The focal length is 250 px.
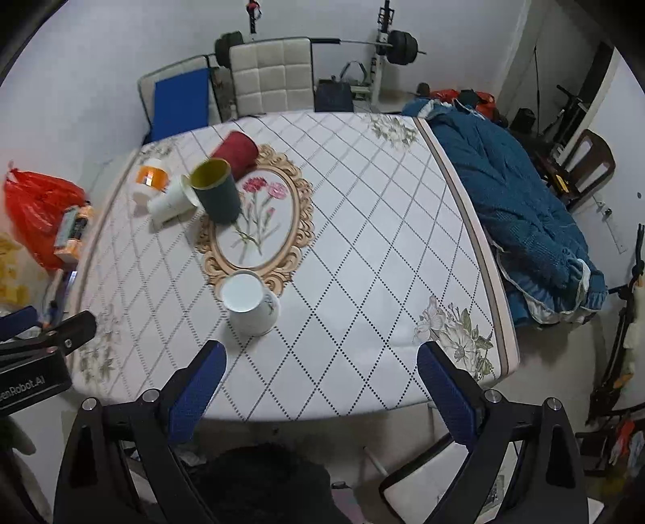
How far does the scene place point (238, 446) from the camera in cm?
84.1

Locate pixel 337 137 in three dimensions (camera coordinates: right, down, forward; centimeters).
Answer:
(4.2, -32.7, 53.3)

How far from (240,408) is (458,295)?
38.3 cm

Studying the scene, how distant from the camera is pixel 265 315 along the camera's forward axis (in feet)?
1.002

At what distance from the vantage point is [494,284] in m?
0.382

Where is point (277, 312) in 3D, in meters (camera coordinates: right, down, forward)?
(-0.061, 0.056, 0.352)

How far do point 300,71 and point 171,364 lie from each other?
1.276m

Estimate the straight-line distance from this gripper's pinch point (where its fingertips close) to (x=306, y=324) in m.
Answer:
0.228

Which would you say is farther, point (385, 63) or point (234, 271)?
point (385, 63)

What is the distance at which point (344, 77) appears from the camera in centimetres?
176.8

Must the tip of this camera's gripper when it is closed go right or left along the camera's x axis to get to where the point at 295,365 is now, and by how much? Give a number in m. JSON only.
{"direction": "left", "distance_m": 0.036}

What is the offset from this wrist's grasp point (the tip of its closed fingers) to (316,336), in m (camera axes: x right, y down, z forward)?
(-0.006, 0.053, 0.217)

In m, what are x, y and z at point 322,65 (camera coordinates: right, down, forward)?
(0.023, -1.867, 1.654)

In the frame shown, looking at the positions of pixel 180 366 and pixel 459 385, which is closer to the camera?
pixel 459 385

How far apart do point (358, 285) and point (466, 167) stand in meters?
1.154

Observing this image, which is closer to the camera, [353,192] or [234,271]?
[234,271]

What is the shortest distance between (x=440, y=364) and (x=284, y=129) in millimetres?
619

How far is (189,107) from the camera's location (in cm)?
83.7

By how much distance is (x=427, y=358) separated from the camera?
10.7 cm

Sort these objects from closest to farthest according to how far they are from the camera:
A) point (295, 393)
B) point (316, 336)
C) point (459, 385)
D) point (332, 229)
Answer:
point (459, 385) < point (295, 393) < point (316, 336) < point (332, 229)

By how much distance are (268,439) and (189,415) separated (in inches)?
38.98

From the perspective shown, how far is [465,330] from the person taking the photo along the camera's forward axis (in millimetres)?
348

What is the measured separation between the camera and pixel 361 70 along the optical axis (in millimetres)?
1686

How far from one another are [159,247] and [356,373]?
1.353ft

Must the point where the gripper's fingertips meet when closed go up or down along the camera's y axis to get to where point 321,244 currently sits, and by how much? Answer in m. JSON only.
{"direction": "up", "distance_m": 0.084}

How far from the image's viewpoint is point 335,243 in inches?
16.11

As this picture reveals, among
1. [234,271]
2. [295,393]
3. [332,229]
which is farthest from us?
[332,229]
